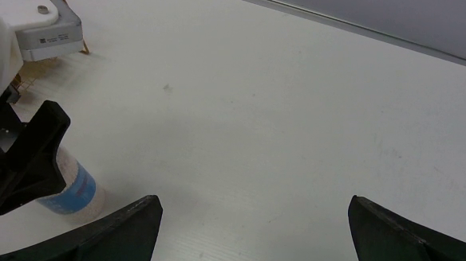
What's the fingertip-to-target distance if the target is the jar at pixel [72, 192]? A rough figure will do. ~27 cm
